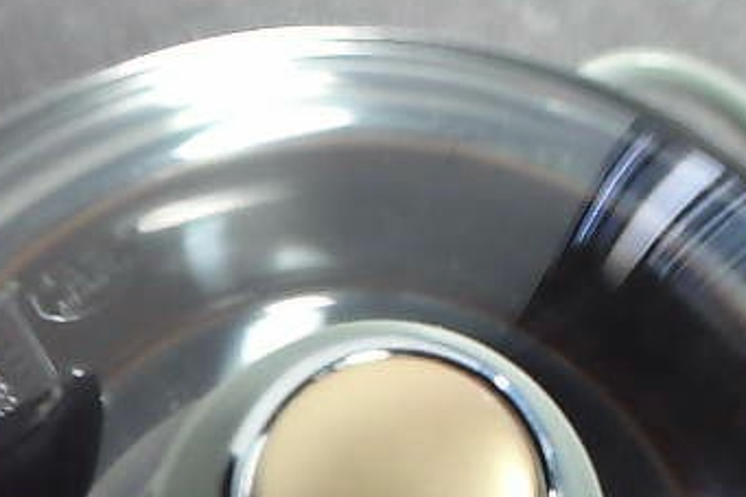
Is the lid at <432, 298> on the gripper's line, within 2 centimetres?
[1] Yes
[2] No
[2]
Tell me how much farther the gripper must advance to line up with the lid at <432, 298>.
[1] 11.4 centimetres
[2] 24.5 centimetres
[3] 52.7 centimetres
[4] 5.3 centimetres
[1]
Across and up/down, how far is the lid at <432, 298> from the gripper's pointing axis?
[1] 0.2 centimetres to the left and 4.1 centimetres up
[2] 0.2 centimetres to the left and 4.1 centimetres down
[2]
